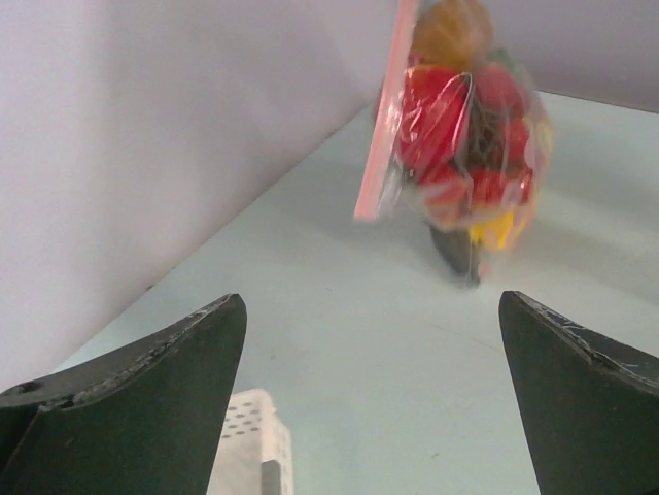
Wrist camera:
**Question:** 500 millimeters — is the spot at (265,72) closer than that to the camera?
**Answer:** Nope.

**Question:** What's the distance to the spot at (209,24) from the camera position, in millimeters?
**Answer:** 596

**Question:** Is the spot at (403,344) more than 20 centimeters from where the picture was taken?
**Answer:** Yep.

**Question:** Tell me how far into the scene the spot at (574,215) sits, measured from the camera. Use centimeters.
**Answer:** 50.5

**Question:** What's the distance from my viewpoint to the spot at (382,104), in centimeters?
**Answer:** 30.6

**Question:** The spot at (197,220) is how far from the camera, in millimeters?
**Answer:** 689

